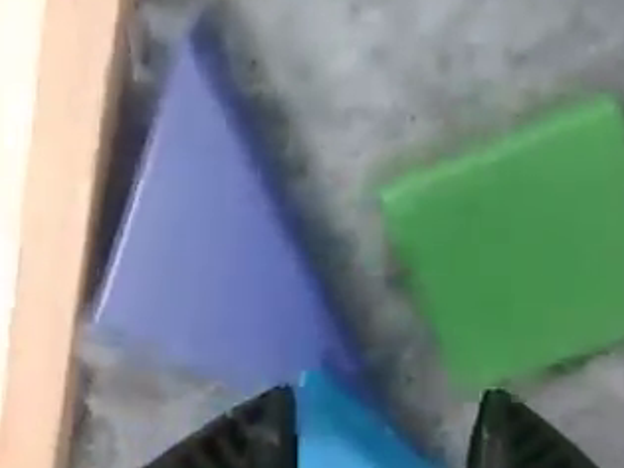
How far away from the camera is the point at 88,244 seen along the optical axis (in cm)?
13.1

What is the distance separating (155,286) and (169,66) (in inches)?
1.26

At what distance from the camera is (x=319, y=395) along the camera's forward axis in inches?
5.32

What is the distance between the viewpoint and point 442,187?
0.425ft

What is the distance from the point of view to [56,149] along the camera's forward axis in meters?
0.125

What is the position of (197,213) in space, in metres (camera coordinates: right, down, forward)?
(-0.016, -0.003, 0.130)

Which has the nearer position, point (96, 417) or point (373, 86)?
point (373, 86)

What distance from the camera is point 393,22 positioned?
0.405ft

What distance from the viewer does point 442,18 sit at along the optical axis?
0.404ft

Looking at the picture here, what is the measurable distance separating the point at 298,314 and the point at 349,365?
0.48 inches

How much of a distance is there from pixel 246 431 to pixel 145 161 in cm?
4.0

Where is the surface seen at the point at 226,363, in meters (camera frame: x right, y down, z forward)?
(-0.013, 0.020, 0.138)

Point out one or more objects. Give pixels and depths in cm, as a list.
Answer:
- light blue triangle (361,467): 13.5 cm
- green square (535,246): 13.2 cm
- purple triangle (214,246): 13.1 cm

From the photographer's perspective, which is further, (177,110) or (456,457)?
(456,457)

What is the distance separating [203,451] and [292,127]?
47 millimetres

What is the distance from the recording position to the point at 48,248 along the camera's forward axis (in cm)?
13.1

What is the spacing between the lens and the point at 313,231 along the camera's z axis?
0.447 ft
